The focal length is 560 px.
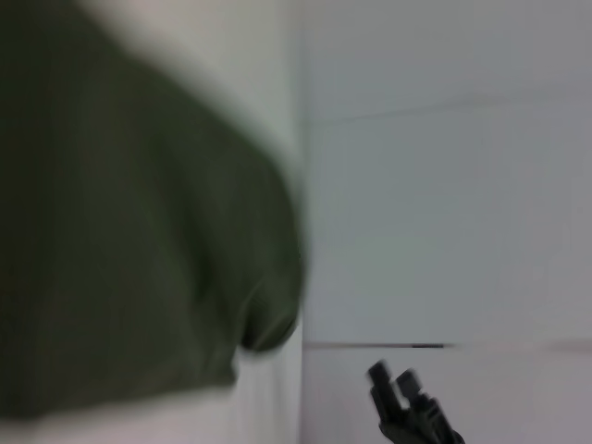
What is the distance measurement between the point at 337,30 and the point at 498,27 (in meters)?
0.272

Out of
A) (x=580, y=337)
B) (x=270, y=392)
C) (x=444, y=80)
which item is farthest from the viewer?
(x=444, y=80)

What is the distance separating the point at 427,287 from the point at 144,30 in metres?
0.576

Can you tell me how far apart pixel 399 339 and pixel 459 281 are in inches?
4.73

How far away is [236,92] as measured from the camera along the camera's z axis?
56.3 centimetres

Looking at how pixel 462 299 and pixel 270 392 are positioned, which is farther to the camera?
pixel 462 299

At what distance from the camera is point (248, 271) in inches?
13.10

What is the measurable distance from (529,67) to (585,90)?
0.092 metres

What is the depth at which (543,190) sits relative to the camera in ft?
2.757

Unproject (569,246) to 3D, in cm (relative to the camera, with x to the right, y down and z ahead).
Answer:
(39.4, 2.9, 80.2)

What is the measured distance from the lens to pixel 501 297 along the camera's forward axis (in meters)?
0.789

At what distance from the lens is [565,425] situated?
0.712 metres

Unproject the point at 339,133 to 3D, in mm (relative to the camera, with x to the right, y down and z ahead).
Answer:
(82, -154, 942)

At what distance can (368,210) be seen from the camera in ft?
2.881

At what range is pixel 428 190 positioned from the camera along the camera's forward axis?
876 millimetres

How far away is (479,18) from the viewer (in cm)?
96.9

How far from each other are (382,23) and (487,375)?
619 mm

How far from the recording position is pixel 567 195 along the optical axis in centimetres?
83.1

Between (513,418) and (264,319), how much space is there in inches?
19.92

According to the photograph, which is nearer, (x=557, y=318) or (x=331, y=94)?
(x=557, y=318)

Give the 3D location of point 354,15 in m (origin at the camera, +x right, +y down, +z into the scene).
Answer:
(0.117, -0.379, 1.021)

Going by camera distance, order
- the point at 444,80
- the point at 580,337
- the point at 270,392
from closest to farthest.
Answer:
the point at 270,392 < the point at 580,337 < the point at 444,80

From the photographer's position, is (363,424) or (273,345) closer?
(273,345)
